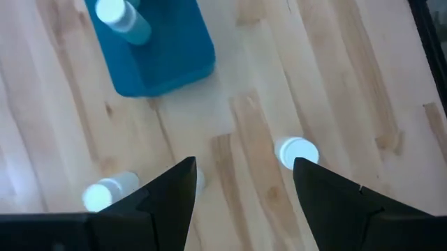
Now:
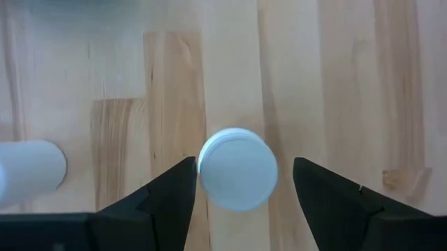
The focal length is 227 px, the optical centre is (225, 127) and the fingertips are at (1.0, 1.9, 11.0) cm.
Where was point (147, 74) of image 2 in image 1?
[234, 119]
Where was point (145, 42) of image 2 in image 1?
[229, 102]
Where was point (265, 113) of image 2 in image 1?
[301, 124]
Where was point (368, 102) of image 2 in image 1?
[357, 102]
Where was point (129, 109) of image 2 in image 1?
[229, 139]
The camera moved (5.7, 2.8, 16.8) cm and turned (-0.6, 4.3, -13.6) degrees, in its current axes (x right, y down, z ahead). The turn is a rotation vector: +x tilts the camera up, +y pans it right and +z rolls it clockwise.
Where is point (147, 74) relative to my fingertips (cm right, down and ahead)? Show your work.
In image 1: (234, 119)
Lens distortion: small
Without the rotation = (234, 119) rotated by (0.6, -4.3, 13.6) degrees = (219, 117)
Parallax in x = 219 − 147 = 72 px
Pixels from centre = 219 − 225 = -6 px
Depth = (focal length × move right − pixels from centre × move ahead) / parallax = (227 × 5.7 − (-6) × 16.8) / 72 = (1293.9 − (-100.8)) / 72 = 1394.7 / 72 = 19.4 cm
Right of the camera = (x − centre x) × depth / focal length = (147 − 225) × 19.4 / 227 = -6.7 cm
Down from the camera = (y − centre y) × depth / focal length = (74 − 127) × 19.4 / 227 = -4.5 cm
Offset = (right, down, depth) − fingertips = (-6.7, -4.5, 19.4) − (1.0, 1.9, 11.0) = (-7.7, -6.4, 8.4) cm
Between the fingers? no
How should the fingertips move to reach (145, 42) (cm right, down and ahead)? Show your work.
In image 1: (229, 102)
Lens distortion: small
Without the rotation = (229, 102) rotated by (0.6, -4.3, 13.6) degrees = (218, 99)
Parallax in x = 218 − 145 = 73 px
Pixels from centre = 218 − 225 = -7 px
Depth = (focal length × move right − pixels from centre × move ahead) / parallax = (227 × 5.7 − (-7) × 16.8) / 73 = (1293.9 − (-117.6)) / 73 = 1411.5 / 73 = 19.3 cm
Right of the camera = (x − centre x) × depth / focal length = (145 − 225) × 19.3 / 227 = -6.8 cm
Down from the camera = (y − centre y) × depth / focal length = (42 − 127) × 19.3 / 227 = -7.2 cm
Offset = (right, down, depth) − fingertips = (-6.8, -7.2, 19.3) − (1.0, 1.9, 11.0) = (-7.8, -9.1, 8.3) cm
Between the fingers? no
